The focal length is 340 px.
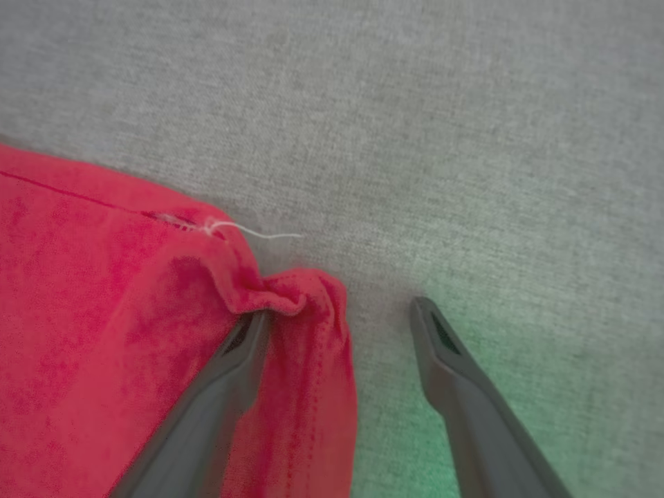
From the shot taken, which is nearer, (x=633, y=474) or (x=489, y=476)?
(x=489, y=476)

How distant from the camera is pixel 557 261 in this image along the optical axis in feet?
0.35

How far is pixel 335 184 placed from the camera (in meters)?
0.11

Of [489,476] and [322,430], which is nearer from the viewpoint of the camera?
[489,476]

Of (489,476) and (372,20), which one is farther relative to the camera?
(372,20)

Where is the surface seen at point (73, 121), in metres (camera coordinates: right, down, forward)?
(-0.087, -0.043, 0.112)

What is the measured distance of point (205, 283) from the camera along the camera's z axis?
0.10 meters

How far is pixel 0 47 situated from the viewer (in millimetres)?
119

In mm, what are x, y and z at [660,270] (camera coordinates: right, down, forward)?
(106, 7, 107)

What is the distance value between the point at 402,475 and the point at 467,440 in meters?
0.04

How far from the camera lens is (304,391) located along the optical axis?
92 mm

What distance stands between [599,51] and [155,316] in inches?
7.06

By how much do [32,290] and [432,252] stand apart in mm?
119

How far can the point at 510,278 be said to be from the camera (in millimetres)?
105

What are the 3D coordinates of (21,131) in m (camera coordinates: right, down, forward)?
(-0.105, -0.040, 0.111)

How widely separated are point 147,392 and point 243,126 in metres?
0.08

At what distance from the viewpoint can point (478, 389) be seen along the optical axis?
73 millimetres

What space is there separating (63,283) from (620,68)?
0.20 meters

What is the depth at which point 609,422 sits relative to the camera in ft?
0.32

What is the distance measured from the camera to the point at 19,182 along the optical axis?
10.2cm

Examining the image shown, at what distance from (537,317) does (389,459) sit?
61 mm
